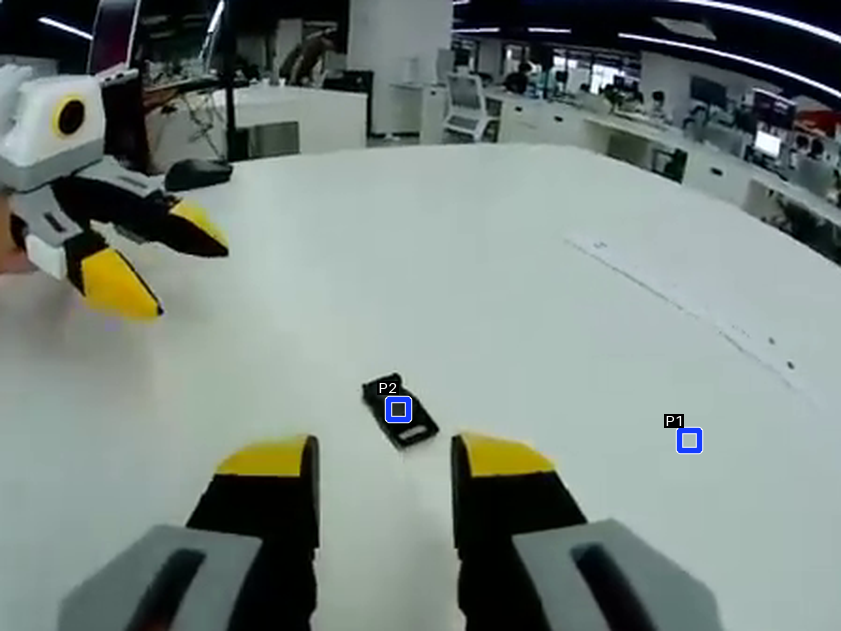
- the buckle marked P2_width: 2cm
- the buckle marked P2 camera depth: 17cm
